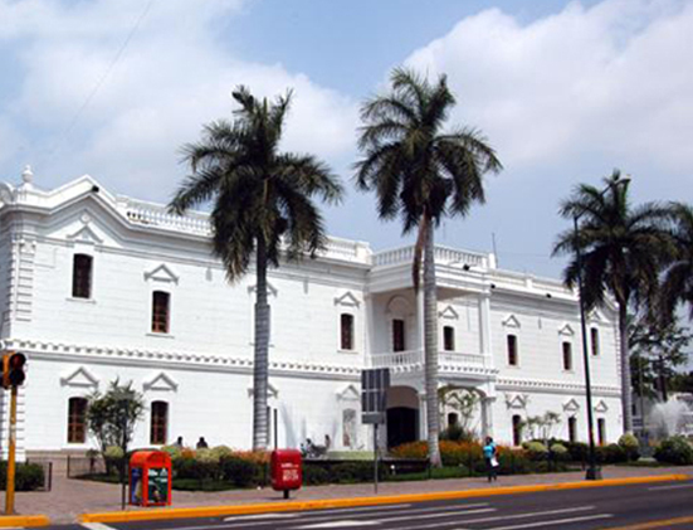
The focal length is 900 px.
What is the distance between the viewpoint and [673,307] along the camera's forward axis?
4774 cm

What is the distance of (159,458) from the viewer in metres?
20.7

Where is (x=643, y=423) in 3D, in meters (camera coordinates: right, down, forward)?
(21.36, 11.40, 64.48)

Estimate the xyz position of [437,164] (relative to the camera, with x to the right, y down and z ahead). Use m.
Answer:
(3.46, -3.84, 34.38)

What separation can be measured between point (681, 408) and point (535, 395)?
24151 millimetres

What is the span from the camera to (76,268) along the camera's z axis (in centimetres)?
3605

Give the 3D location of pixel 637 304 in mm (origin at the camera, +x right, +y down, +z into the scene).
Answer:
(14498, 1945, 44770)

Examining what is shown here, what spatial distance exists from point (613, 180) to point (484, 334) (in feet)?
33.2

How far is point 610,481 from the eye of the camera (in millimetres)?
29835

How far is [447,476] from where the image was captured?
31420 millimetres

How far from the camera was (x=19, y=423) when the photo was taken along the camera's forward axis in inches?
1293

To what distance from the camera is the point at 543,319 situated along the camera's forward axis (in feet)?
182

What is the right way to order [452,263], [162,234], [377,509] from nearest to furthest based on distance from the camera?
[377,509] → [162,234] → [452,263]

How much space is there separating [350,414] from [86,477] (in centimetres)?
1674

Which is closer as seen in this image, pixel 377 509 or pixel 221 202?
pixel 377 509

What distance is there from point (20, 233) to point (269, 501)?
17608mm

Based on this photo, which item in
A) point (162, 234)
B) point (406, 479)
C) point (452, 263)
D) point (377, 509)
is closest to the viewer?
point (377, 509)

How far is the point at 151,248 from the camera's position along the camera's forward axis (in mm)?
38505

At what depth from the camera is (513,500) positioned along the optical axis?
22.1m

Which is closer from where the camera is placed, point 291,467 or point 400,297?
point 291,467

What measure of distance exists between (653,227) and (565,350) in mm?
14582

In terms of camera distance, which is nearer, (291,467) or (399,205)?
(291,467)

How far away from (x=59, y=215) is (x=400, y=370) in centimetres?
1793
